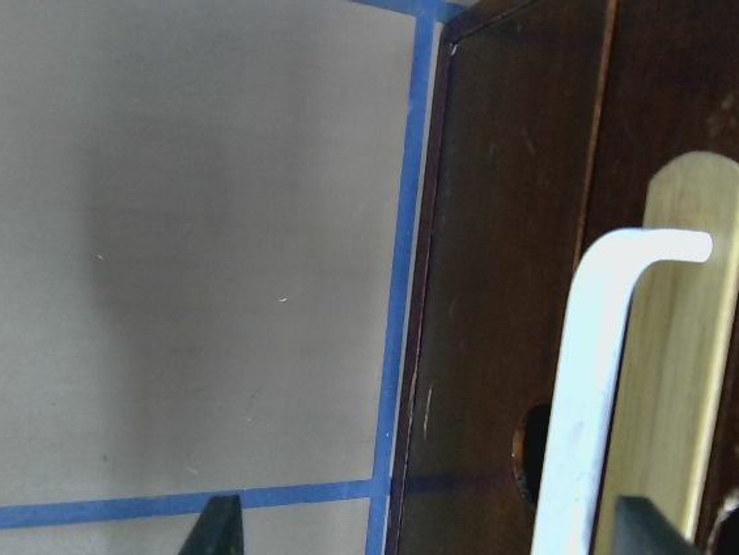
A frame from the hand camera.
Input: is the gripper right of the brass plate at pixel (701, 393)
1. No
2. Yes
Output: 1. No
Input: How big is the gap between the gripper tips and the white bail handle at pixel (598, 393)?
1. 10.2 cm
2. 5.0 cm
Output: 2. 5.0 cm
